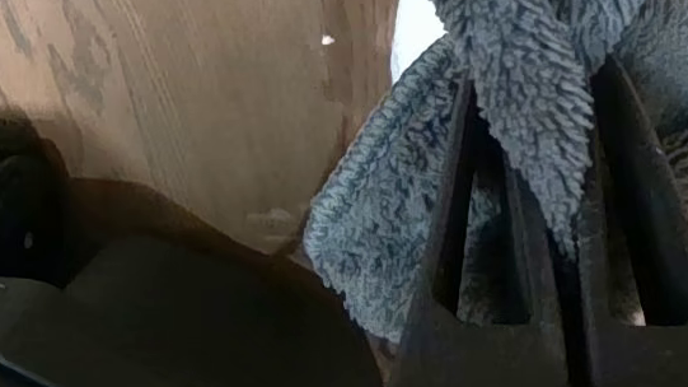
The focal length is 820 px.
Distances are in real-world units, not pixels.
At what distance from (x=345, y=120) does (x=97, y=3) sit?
0.537 ft

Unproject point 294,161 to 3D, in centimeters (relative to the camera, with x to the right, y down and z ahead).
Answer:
(-3.3, -2.4, 55.4)

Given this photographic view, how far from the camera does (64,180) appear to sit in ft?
1.938

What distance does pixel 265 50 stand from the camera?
0.508m

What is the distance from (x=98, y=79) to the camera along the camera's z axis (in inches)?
21.24

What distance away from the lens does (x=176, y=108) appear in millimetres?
544

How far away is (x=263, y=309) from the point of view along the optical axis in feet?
1.831

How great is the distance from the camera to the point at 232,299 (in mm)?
549

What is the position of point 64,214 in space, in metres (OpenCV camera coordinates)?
(-0.188, 0.011, 0.594)

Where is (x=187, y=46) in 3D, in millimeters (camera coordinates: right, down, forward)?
(-96, -92, 515)

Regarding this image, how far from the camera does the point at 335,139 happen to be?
540 mm

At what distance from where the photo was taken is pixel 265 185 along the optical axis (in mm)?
571

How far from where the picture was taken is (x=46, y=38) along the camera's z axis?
1.729 ft
